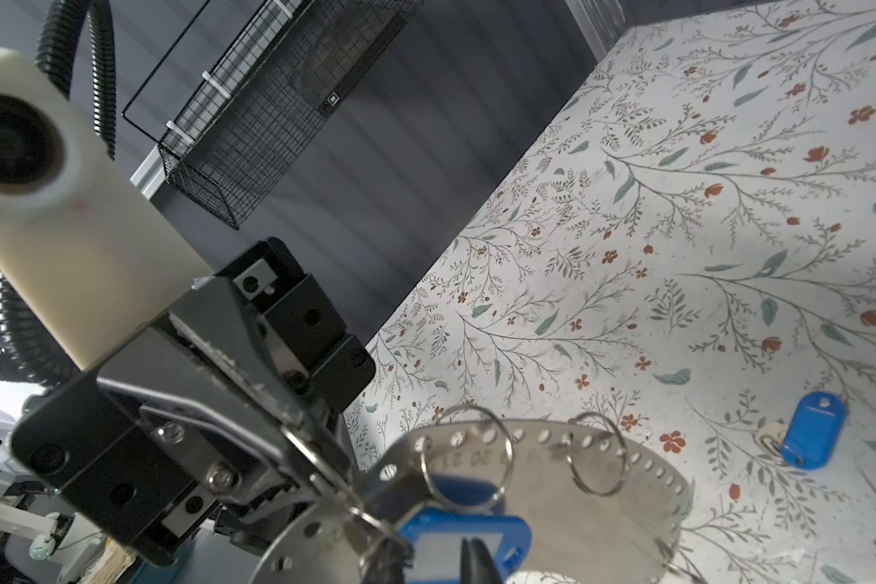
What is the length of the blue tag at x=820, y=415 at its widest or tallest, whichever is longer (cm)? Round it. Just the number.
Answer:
5
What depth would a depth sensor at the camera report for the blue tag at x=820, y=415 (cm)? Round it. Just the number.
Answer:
26
